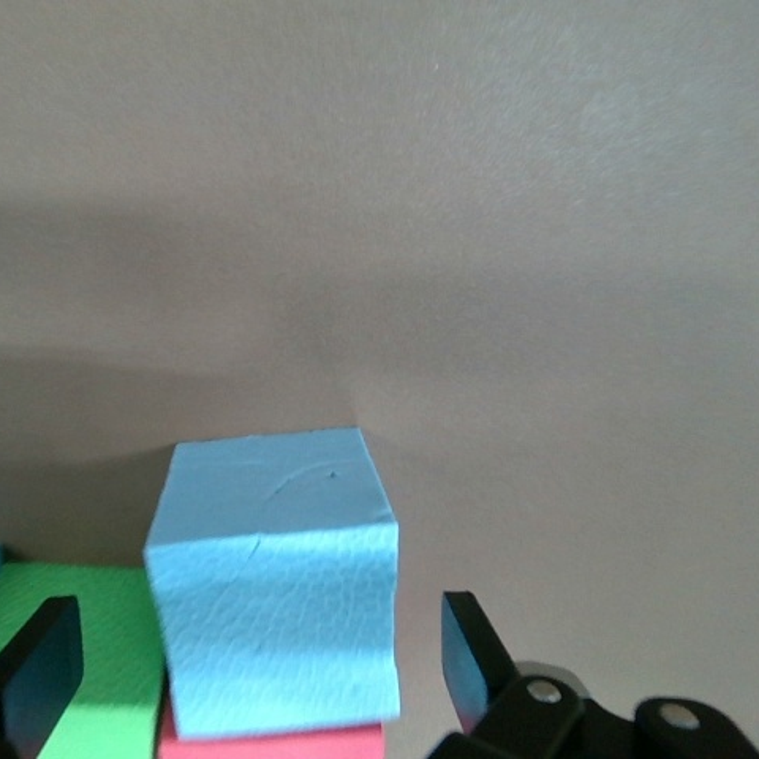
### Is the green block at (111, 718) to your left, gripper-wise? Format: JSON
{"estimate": true}

